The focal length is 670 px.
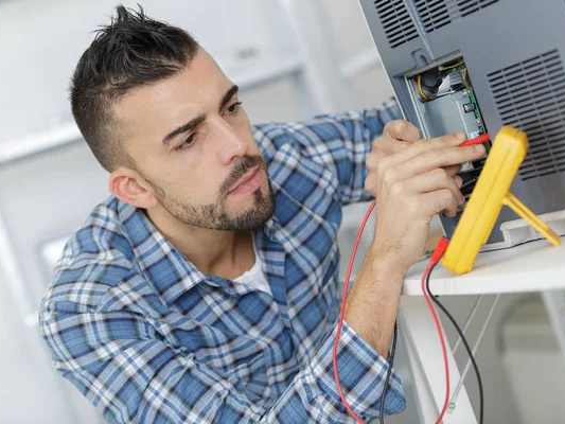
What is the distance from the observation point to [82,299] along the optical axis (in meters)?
1.14

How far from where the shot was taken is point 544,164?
2.55 feet

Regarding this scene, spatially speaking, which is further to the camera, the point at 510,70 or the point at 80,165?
the point at 80,165

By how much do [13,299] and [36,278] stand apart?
0.26 ft

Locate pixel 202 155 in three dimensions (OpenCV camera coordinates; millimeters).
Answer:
(-142, -102, 1197)

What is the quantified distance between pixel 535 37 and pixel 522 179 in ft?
0.56

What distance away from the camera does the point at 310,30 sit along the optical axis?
6.02 feet

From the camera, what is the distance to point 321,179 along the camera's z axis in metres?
1.42

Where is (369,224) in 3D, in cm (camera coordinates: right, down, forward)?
(24, 3, 184)

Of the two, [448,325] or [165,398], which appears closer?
[165,398]

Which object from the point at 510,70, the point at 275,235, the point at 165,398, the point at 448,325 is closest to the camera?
the point at 510,70

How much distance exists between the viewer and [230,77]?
176 cm

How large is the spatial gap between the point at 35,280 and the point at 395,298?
125 cm

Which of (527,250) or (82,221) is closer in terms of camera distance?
(527,250)

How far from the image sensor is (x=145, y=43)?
1.22 meters

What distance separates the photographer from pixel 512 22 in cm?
74

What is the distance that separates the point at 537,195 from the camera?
2.61 ft

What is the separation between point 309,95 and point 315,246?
64 cm

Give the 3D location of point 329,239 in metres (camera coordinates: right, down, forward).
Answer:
(0.10, 0.06, 1.39)

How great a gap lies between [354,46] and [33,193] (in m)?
0.96

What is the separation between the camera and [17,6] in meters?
1.79

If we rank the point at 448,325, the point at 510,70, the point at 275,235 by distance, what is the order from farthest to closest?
the point at 448,325 → the point at 275,235 → the point at 510,70

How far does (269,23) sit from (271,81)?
7.6 inches
